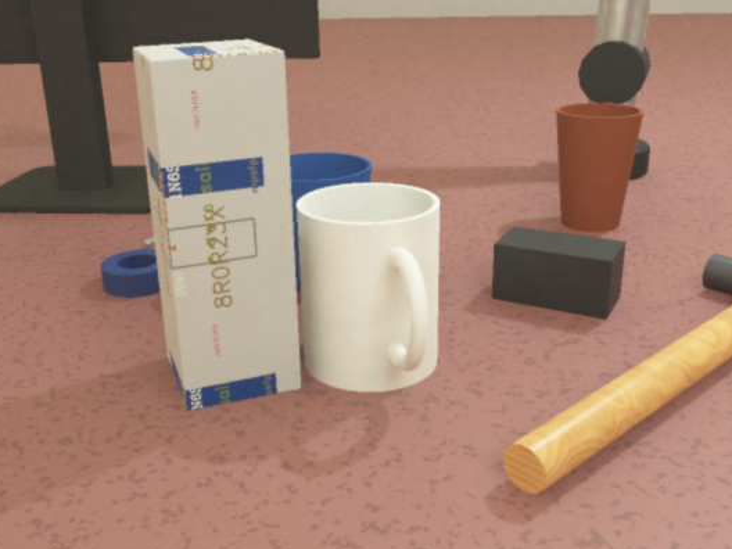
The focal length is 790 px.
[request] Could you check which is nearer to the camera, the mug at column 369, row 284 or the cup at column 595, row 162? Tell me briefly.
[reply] Looks like the mug.
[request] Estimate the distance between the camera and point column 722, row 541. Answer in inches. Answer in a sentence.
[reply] The camera is 13.9 inches from point column 722, row 541.
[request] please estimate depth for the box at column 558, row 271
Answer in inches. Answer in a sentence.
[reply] I'd estimate 22.2 inches.
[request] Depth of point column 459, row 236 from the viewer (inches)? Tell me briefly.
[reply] Approximately 28.7 inches.
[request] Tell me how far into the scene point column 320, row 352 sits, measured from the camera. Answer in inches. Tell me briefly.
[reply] Somewhere near 18.7 inches.
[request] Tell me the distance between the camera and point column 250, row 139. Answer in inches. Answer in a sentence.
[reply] It's roughly 16.2 inches from the lens.
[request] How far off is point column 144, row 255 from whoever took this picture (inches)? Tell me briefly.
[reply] Looks like 25.3 inches.
